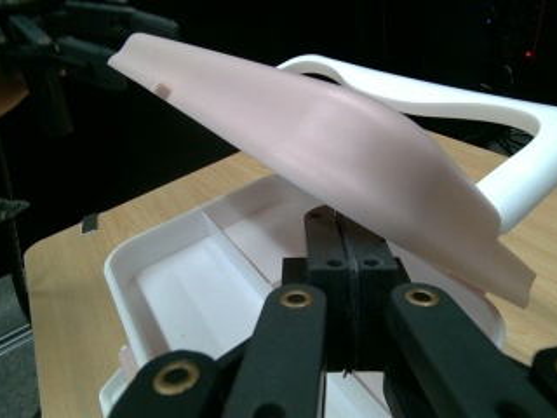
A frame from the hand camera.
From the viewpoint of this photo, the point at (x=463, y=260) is 0.089 m away.
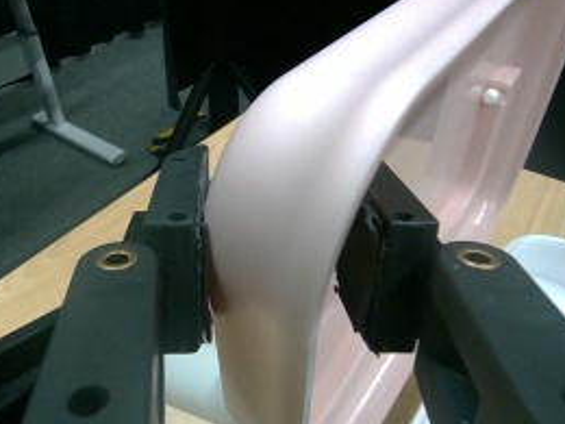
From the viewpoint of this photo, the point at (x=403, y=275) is 0.089 m away.
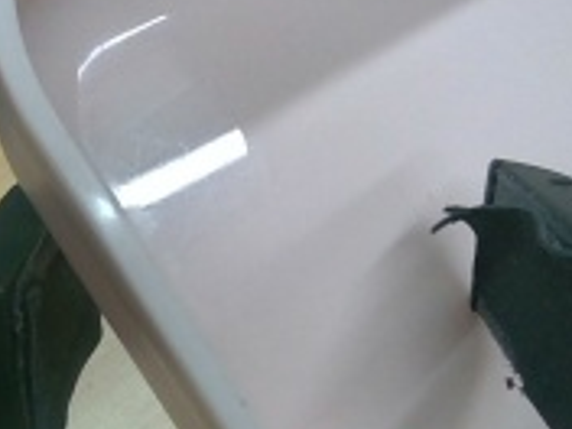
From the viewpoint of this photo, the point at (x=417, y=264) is 0.134 m away.
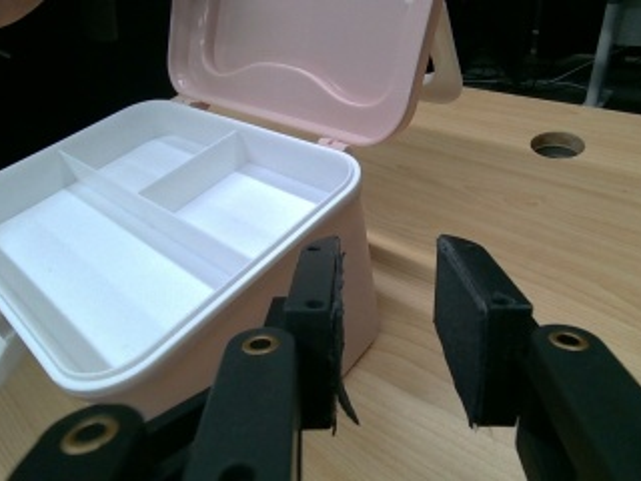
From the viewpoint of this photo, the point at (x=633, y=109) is 1.510 m away.
